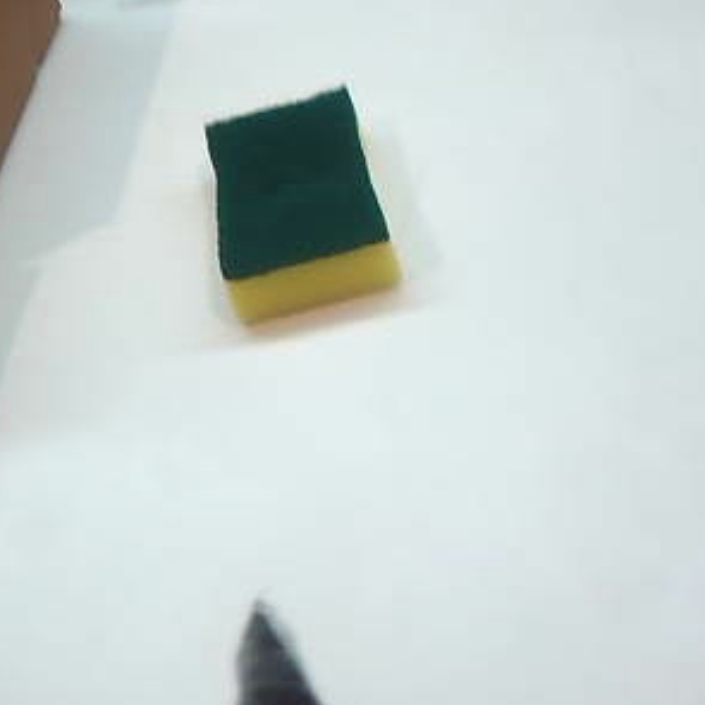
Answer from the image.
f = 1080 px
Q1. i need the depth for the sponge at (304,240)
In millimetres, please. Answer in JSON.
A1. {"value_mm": 438}

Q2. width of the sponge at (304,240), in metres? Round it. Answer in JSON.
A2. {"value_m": 0.07}

